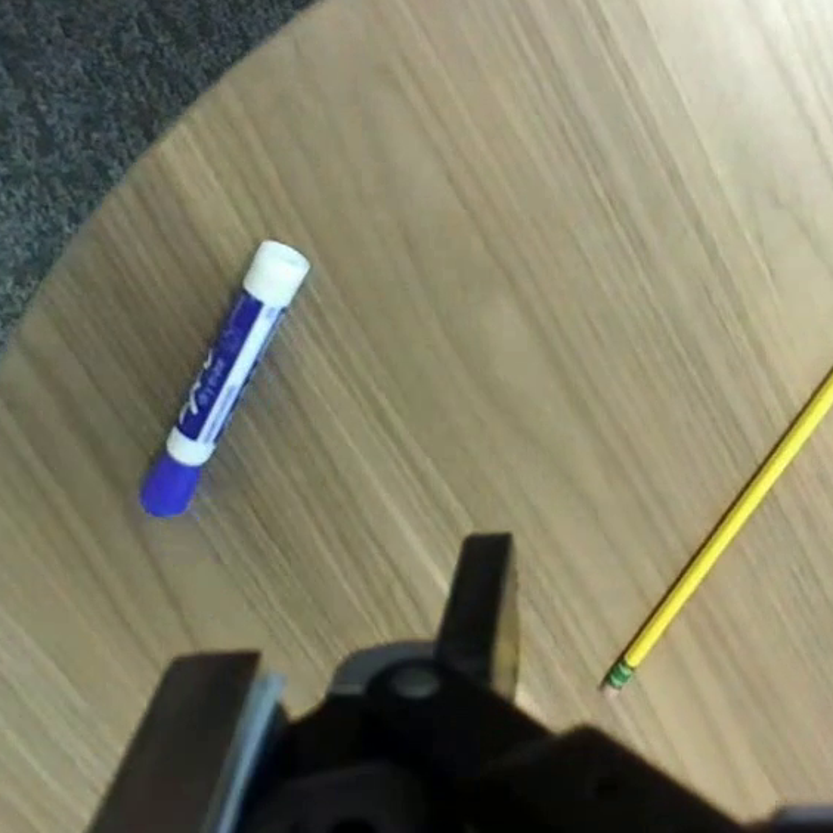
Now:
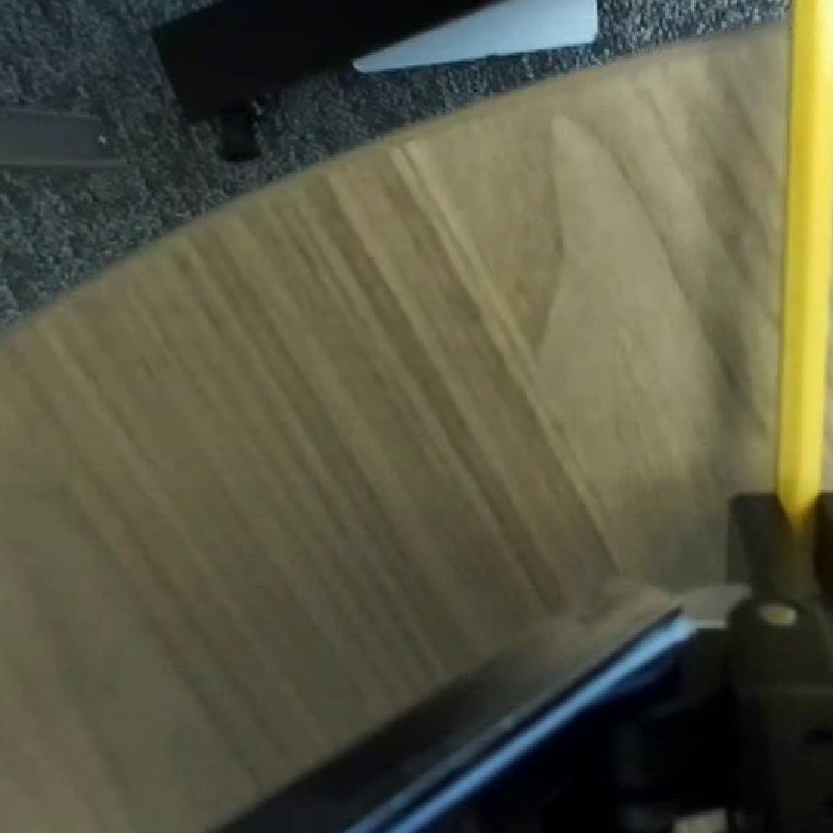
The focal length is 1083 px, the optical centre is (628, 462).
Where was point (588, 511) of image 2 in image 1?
[673, 77]
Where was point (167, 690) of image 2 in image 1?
[440, 189]
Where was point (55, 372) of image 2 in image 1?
out of view
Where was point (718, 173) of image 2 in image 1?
out of view
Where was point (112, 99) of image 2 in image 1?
out of view
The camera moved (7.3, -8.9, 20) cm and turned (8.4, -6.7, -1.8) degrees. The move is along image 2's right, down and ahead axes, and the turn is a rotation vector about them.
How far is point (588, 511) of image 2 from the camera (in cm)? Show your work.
Same point in image 1: (673, 77)
Lens distortion: small
Without the rotation = (673, 77) rotated by (-8.4, 6.7, 1.8) degrees = (806, 248)
Shift in y = 248 − 511 = -263 px
Pixels from centre = 248 − 462 = -214 px
Depth = (focal length × move down − pixels from centre × move ahead) / shift = (1083 × (-8.9) − (-214) × 20) / (-263) = (-9638.7 − (-4280)) / (-263) = -5358.7 / (-263) = 20.4 cm
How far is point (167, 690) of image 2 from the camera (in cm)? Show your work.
Same point in image 1: (440, 189)
Lens distortion: small
Without the rotation = (440, 189) rotated by (-8.4, 6.7, 1.8) degrees = (578, 352)
Shift in x = 578 − 167 = 411 px
Pixels from centre = 578 − 628 = -50 px
Depth = (focal length × move right − pixels from centre × move ahead) / shift = (1083 × 7.3 − (-50) × 20) / 411 = (7905.9 − (-1000)) / 411 = 8905.9 / 411 = 21.7 cm
